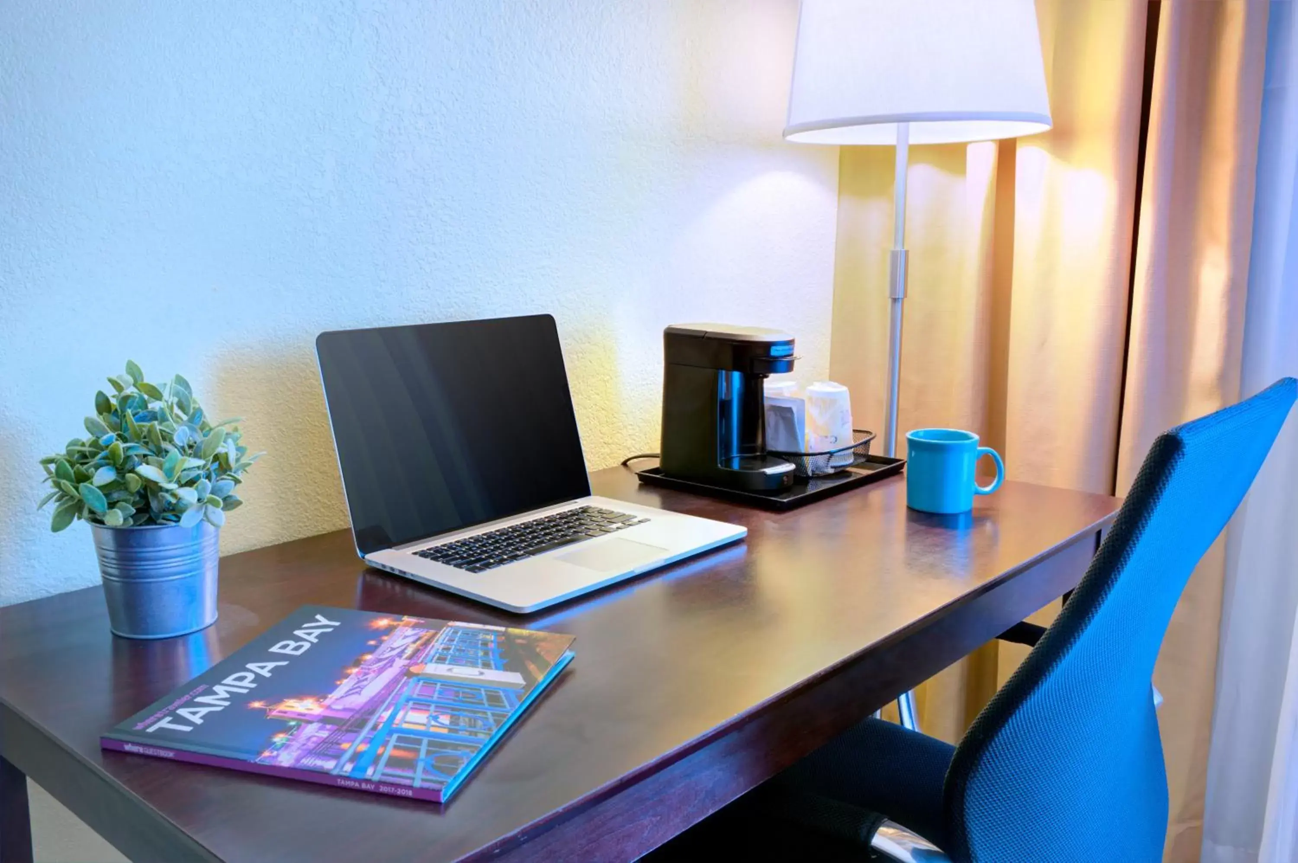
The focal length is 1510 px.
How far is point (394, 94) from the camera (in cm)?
177.0
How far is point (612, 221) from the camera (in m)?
2.06
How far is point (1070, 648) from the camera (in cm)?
127.1
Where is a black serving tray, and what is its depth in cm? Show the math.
Location: (797, 489)
Opposite edges: (641, 481), (898, 471)
Apparent span = sqrt((898 - 641)^2 + (481 - 471)^2) = 257 px
Physical span ≈ 33.6 cm
Depth = focal length * physical span / apparent span = 1510 * 33.6 / 257 = 197.4 cm
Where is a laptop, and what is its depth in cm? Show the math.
Location: (483, 466)
Opposite edges: (316, 346), (643, 571)
Apparent span = sqrt((643 - 316)^2 + (571 - 346)^2) = 397 px
Physical span ≈ 45.2 cm
Depth = focal length * physical span / apparent span = 1510 * 45.2 / 397 = 171.9 cm
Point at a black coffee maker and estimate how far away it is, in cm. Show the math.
Location: (722, 405)
Opposite edges: (715, 323), (728, 488)
Apparent span = sqrt((728 - 715)^2 + (488 - 323)^2) = 166 px
Physical span ≈ 21.1 cm
Depth = focal length * physical span / apparent span = 1510 * 21.1 / 166 = 191.9 cm
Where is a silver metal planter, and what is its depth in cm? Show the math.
Location: (159, 578)
Opposite edges: (99, 558), (216, 597)
Apparent span = sqrt((216 - 99)^2 + (597 - 558)^2) = 123 px
Physical span ≈ 11.6 cm
Depth = focal length * physical span / apparent span = 1510 * 11.6 / 123 = 142.4 cm
